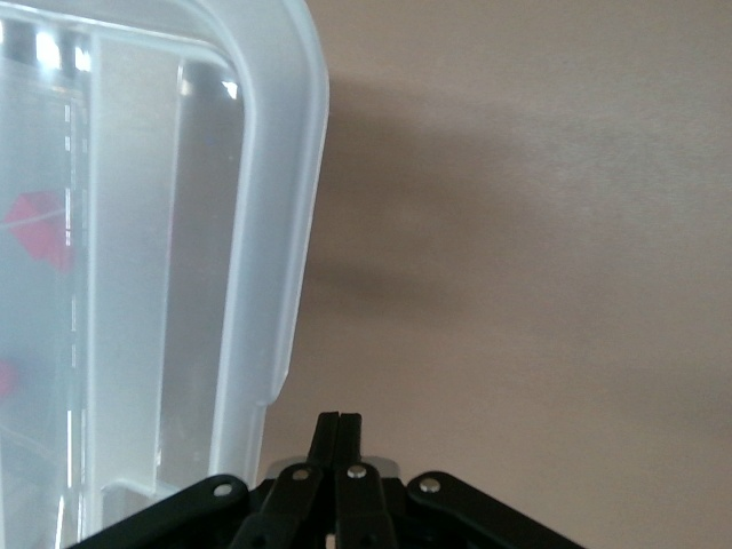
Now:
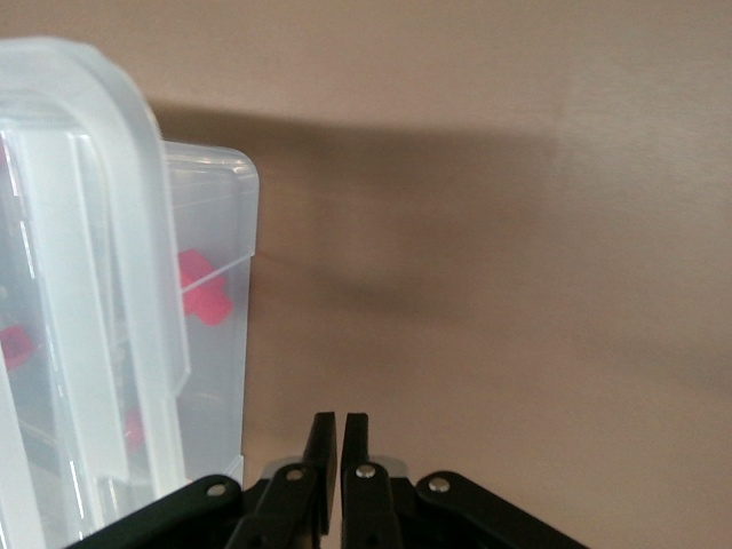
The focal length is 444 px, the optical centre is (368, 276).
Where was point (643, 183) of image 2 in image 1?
[503, 159]
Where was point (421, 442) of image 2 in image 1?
[289, 408]
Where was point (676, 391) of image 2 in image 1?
[525, 366]
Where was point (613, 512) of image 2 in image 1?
hidden
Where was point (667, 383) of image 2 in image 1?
[517, 358]
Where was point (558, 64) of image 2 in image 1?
[431, 31]
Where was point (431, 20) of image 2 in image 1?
out of view
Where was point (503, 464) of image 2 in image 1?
[366, 434]
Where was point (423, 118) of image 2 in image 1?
hidden
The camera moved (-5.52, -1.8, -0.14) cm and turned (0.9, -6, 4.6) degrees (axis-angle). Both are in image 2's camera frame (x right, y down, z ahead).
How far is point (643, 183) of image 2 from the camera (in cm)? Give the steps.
Match in image 1: (503, 159)
Lens distortion: small
With the camera's turn undone = (503, 159) rotated by (-0.9, 6, -4.6) degrees = (545, 150)
Parallax in x = 545 - 643 = -98 px
Pixels from centre = 545 - 368 = 177 px
Depth = (focal length * move right - pixels from centre * move ahead) / parallax = (444 * (-5.52) - 177 * (-0.14)) / (-98) = (-2450.88 - (-24.78)) / (-98) = -2426.1 / (-98) = 24.8 cm
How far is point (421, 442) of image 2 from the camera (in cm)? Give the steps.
Match in image 1: (289, 408)
Lens distortion: small
With the camera's turn undone = (289, 408) rotated by (-0.9, 6, -4.6) degrees = (347, 418)
Parallax in x = 347 - 421 = -74 px
Pixels from centre = 347 - 368 = -21 px
Depth = (focal length * move right - pixels from centre * move ahead) / parallax = (444 * (-5.52) - (-21) * (-0.14)) / (-74) = (-2450.88 - 2.94) / (-74) = -2453.82 / (-74) = 33.2 cm
